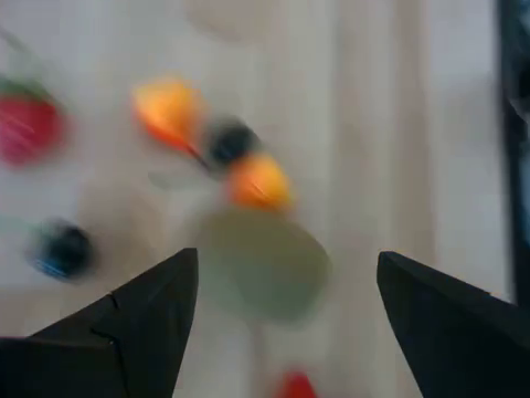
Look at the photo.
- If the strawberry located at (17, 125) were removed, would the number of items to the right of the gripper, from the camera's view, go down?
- no
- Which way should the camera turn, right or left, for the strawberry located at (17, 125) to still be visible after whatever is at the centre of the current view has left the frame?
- left
